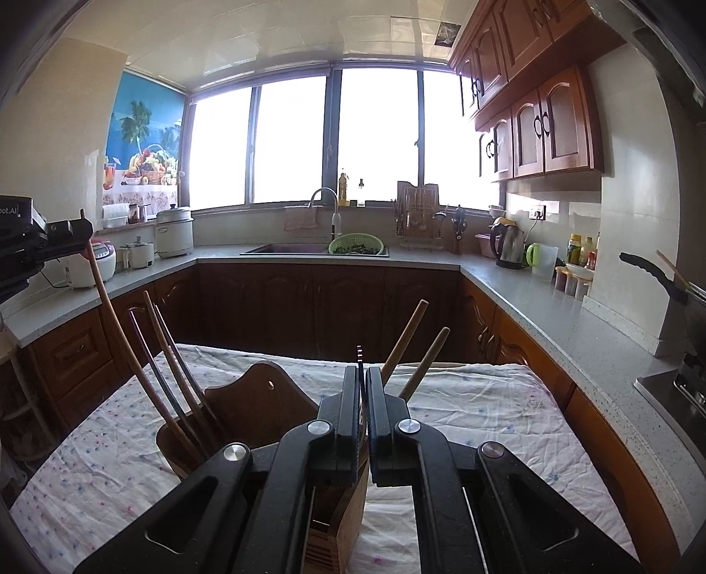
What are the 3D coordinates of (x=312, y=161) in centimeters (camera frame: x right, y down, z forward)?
(-35.2, -106.6, 183.5)

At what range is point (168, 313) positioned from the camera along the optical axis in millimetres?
1132

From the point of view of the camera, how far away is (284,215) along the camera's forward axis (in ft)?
5.848

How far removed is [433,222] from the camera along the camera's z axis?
5.065 feet

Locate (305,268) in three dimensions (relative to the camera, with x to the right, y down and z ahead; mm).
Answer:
(-261, -170, 1308)

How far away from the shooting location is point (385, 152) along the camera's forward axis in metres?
1.763

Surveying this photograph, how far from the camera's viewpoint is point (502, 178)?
3.974ft

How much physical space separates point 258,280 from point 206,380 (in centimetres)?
100.1

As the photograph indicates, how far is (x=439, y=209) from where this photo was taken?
1582 mm

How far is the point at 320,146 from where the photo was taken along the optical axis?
5.878 feet

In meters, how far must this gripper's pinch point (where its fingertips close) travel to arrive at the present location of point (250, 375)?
0.088

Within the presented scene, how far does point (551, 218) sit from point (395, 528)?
5.126 feet

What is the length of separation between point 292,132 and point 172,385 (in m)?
2.026

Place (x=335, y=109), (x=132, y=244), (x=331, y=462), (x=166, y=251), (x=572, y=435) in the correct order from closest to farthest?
(x=331, y=462) → (x=572, y=435) → (x=132, y=244) → (x=166, y=251) → (x=335, y=109)

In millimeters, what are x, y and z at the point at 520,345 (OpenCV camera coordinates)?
(431, 114, 632)

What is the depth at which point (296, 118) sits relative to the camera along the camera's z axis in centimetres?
172.7

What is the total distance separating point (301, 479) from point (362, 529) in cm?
23.0

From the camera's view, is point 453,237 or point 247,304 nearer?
point 247,304

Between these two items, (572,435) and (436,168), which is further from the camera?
(436,168)

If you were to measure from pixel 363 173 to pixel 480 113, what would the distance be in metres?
0.948

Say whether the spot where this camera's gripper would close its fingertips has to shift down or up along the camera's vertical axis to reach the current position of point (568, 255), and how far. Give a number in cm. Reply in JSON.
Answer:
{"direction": "up", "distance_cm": 24.7}

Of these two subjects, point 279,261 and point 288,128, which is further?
point 288,128

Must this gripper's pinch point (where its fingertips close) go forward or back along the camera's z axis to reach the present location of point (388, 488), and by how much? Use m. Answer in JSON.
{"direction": "forward", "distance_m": 0.121}

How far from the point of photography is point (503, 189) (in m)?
1.716

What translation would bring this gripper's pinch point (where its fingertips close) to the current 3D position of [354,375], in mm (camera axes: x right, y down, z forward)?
(-3, -6, -18)

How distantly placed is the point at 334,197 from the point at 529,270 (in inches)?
50.89

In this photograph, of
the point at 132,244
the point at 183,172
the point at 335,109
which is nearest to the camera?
the point at 132,244
